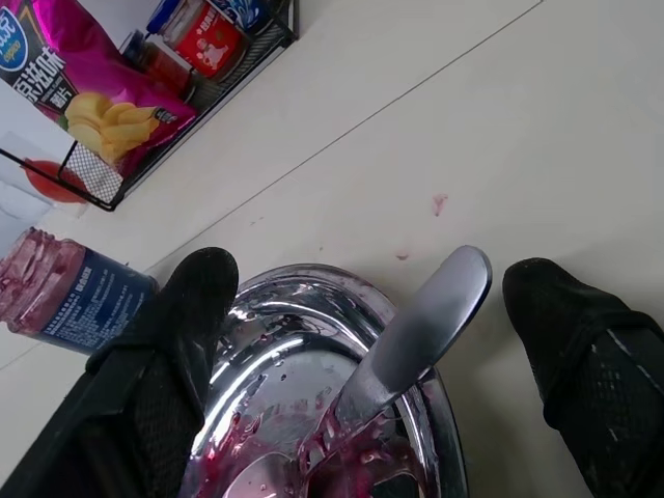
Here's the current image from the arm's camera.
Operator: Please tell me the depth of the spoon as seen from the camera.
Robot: 3.0 inches.
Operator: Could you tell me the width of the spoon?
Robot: 0.5 inches.
